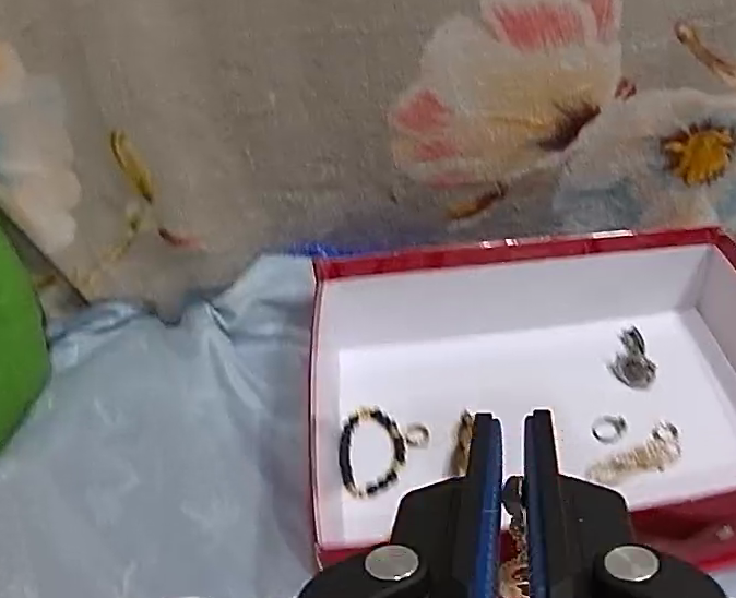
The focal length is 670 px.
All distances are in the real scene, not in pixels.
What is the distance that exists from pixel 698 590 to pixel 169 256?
56.6 cm

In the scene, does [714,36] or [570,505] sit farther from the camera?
[714,36]

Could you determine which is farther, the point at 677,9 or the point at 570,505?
the point at 677,9

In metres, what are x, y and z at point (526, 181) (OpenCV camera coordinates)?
(0.130, -0.097, 0.538)

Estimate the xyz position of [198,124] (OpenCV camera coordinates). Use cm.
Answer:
(-13.6, -13.1, 50.1)

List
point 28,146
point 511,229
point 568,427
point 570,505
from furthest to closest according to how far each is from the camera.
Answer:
point 511,229, point 28,146, point 568,427, point 570,505

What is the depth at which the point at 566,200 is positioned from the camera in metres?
0.554

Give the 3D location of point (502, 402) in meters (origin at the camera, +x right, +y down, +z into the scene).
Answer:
(0.099, 0.078, 0.491)

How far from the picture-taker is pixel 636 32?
17.24 inches

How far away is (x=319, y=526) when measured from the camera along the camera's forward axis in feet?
1.131

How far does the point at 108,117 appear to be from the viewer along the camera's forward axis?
1.607ft

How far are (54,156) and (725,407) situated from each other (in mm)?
573

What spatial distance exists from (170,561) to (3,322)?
10.24 inches

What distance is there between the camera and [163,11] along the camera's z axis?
17.22 inches

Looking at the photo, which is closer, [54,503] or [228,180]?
[54,503]

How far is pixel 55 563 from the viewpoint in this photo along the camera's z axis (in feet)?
1.302

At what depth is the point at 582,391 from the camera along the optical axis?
1.605 feet

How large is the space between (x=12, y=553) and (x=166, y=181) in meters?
0.312

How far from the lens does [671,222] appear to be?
555 mm

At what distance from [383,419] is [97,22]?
0.359m

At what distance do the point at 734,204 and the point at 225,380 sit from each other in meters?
0.471

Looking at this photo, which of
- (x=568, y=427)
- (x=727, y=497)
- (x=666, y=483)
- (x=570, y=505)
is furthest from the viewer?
(x=568, y=427)

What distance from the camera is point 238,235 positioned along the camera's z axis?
0.574m
